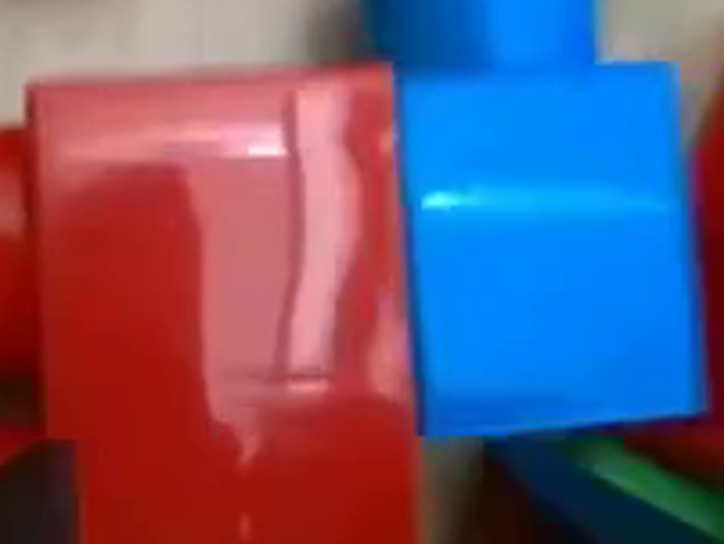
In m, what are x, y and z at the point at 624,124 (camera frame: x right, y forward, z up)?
(0.027, 0.129, 0.016)

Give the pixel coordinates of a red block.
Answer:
(214, 408)

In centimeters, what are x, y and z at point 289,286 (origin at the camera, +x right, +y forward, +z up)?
(-0.8, 11.6, -0.1)

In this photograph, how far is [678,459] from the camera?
138mm

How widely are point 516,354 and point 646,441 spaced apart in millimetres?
25

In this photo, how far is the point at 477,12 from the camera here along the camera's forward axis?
0.13 meters

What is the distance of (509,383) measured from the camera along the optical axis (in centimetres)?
12.4

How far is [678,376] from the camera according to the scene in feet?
0.42

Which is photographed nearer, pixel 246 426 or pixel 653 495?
pixel 246 426

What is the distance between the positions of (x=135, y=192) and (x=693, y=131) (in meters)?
0.09

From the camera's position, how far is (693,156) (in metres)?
0.16

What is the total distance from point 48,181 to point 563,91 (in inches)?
2.18

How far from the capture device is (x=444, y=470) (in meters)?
0.15

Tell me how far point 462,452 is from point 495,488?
0.167 ft

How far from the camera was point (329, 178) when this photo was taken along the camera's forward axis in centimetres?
11.8

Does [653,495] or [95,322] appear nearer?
[95,322]

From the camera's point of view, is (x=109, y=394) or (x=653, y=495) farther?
(x=653, y=495)

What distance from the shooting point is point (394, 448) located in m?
0.12
